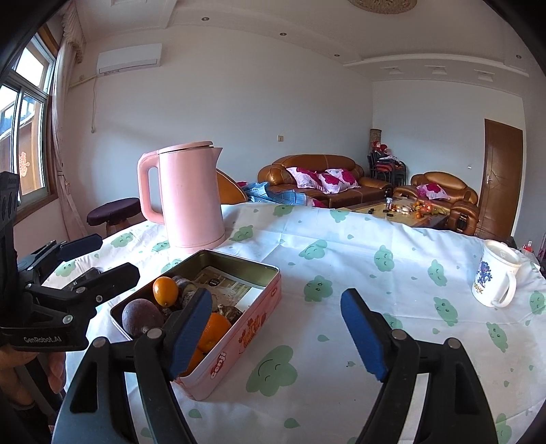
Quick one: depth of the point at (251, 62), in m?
2.166 metres
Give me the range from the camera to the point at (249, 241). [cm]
46.7 centimetres
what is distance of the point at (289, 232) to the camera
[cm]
46.8 centimetres
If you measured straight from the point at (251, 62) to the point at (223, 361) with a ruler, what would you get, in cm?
323.2 centimetres
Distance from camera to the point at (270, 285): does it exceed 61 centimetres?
No
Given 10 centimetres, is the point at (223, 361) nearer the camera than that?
No
